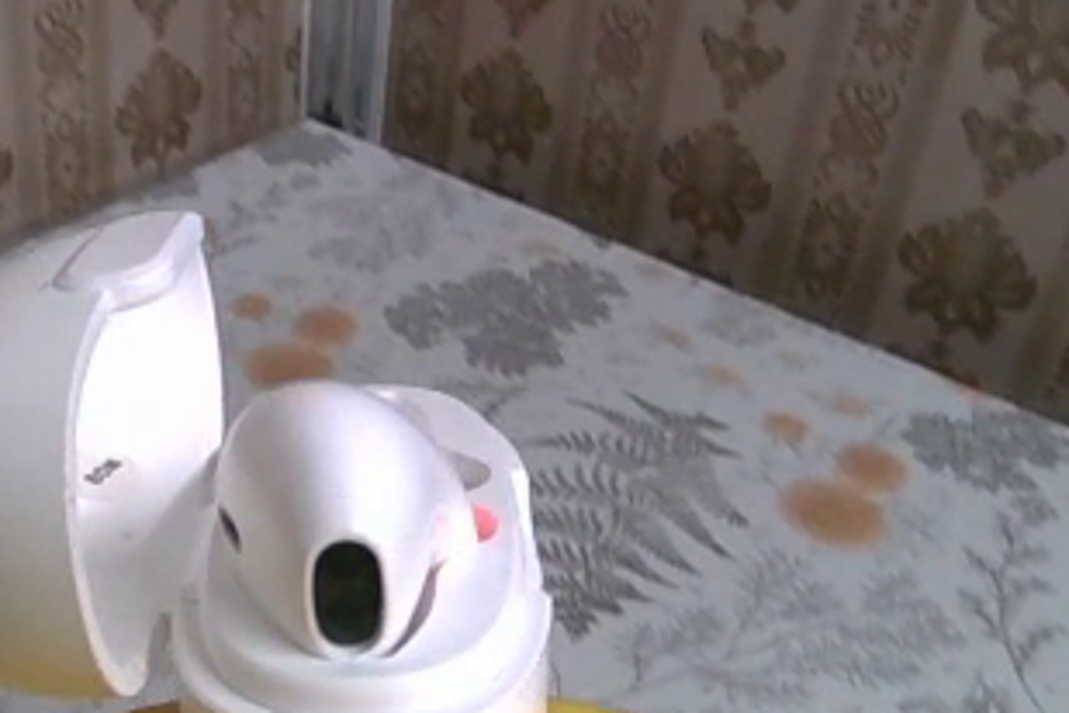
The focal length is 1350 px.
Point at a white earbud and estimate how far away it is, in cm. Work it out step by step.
Location: (344, 503)
Edge pixels: (239, 417), (425, 603)
Size in pixels = √((425 − 239)² + (603 − 417)²) = 263 px
True size ≈ 1.4 cm
Depth = focal length × true size ÷ size in pixels = 1350 × 1.4 ÷ 263 = 7.2 cm
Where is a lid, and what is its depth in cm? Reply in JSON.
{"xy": [43, 434], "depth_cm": 6.4}
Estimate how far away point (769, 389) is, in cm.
61.7
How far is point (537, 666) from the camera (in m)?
0.070
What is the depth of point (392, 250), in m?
0.711
